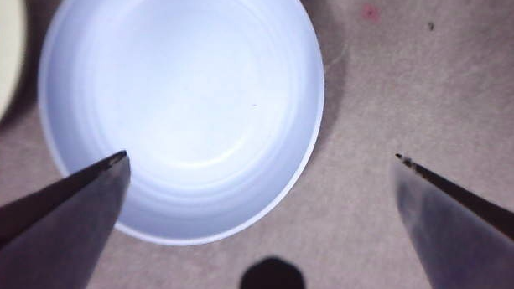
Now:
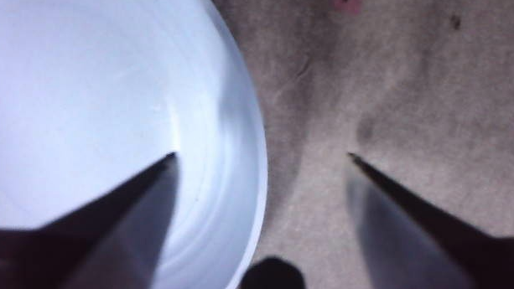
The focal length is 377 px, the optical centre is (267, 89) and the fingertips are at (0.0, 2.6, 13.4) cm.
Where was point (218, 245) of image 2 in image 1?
[280, 166]
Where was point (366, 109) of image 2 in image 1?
[381, 75]
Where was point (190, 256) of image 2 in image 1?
[260, 177]
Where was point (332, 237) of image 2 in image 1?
[357, 163]
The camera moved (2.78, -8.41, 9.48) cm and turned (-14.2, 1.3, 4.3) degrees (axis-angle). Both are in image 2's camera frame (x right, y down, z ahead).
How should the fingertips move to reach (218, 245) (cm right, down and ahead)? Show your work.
Same point in image 1: (280, 166)
Lens distortion: small
Corrected for the turn = (280, 166) rotated by (14.2, -1.3, -4.3) degrees = (273, 71)
Shift in y = 71 - 245 = -174 px
Pixels from centre = 71 - 89 = -18 px
Depth = (focal length × move down - pixels from centre × move ahead) / shift = (377 × (-8.41) - (-18) × 9.48) / (-174) = (-3170.57 - (-170.64)) / (-174) = -2999.93 / (-174) = 17.2 cm
Right of the camera = (x - centre x) × depth / focal length = (218 - 267) × 17.2 / 377 = -2.2 cm
Down from the camera = (y - centre y) × depth / focal length = (245 - 89) × 17.2 / 377 = 7.1 cm
From the fingertips = (right, down, depth) - fingertips = (-2.2, 7.1, 17.2) - (0.0, 2.6, 13.4) = (-2.2, 4.5, 3.8) cm
Would closing now pinch that exact spot? no
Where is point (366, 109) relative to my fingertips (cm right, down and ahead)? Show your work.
Same point in image 1: (381, 75)
Lens distortion: small
Corrected for the turn = (381, 75) rotated by (14.2, -1.3, -4.3) degrees = (371, -30)
Shift in y = -30 - 109 = -139 px
Pixels from centre = -30 - 89 = -119 px
Depth = (focal length × move down - pixels from centre × move ahead) / shift = (377 × (-8.41) - (-119) × 9.48) / (-139) = (-3170.57 - (-1128.12)) / (-139) = -2042.45 / (-139) = 14.7 cm
Right of the camera = (x - centre x) × depth / focal length = (366 - 267) × 14.7 / 377 = 3.9 cm
Down from the camera = (y - centre y) × depth / focal length = (109 - 89) × 14.7 / 377 = 0.8 cm
From the fingertips = (right, down, depth) - fingertips = (3.9, 0.8, 14.7) - (0.0, 2.6, 13.4) = (3.9, -1.8, 1.3) cm
Would closing now pinch that exact spot? no
